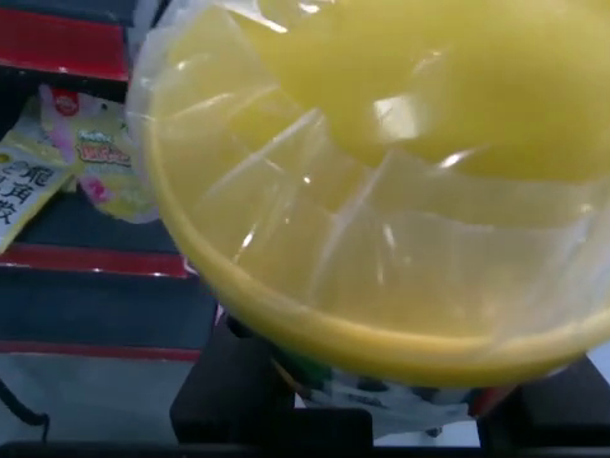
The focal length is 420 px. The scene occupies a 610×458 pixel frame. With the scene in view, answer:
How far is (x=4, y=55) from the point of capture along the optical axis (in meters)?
0.346

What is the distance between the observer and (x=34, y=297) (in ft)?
3.393

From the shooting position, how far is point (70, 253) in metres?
0.695

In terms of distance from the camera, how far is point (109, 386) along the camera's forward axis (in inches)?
40.42

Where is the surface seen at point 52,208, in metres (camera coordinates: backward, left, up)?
(-0.712, 0.404, 0.034)

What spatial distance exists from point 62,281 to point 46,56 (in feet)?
2.750

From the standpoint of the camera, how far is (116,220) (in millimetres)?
713

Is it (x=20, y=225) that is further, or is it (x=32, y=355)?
(x=32, y=355)

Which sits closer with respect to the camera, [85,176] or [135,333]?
[85,176]

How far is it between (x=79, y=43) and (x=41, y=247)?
452 mm

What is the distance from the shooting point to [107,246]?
2.279 ft

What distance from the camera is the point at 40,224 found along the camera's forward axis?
2.287ft

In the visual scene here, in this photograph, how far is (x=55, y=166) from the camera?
0.725 m

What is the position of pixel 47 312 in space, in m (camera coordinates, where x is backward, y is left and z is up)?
(-1.023, 0.592, -0.193)

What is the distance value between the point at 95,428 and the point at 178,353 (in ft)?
0.771

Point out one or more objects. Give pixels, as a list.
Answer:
- yellow-lidded can [418,191]

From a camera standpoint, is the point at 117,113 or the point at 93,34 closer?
the point at 93,34

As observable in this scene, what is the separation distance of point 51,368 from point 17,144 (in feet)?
1.852
